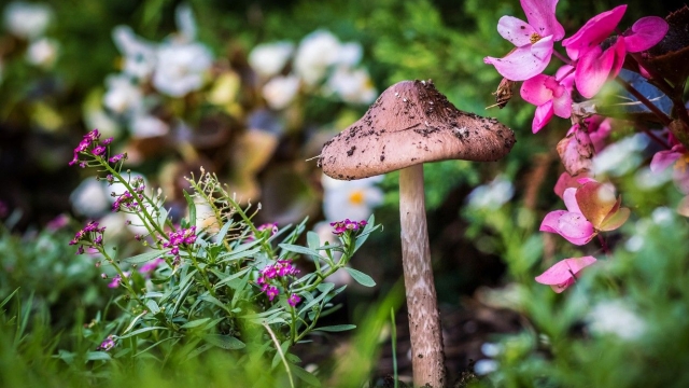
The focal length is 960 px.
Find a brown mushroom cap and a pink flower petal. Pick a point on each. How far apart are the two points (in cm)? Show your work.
Brown mushroom cap: pixel (411, 135), depth ≈ 32.1 cm
Pink flower petal: pixel (523, 60), depth ≈ 32.1 cm
Difference in the image plane ≈ 4.5 cm
Depth difference = 32.1 - 32.1 = 0.0 cm
Total distance = sqrt(difference in the image plane^2 + depth difference^2) = sqrt(4.5^2 + 0.0^2) = 4.5 cm
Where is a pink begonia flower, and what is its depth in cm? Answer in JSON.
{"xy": [615, 53], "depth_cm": 31.2}
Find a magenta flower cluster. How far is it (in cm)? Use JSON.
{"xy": [94, 149], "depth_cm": 33.1}
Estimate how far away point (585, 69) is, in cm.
31.5
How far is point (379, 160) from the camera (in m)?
0.320
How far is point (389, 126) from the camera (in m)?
0.332
